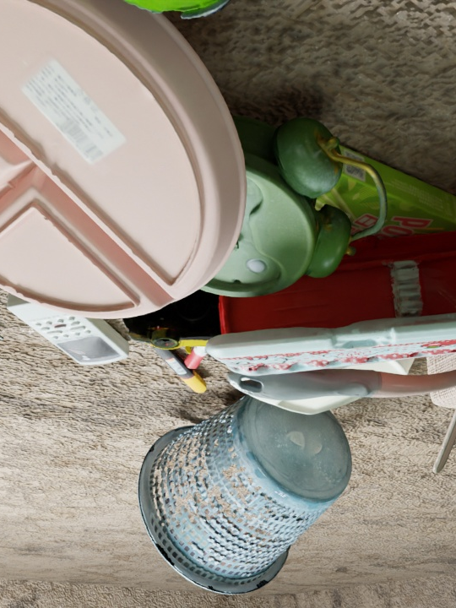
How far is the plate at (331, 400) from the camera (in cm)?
73.1
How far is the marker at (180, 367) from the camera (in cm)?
84.2
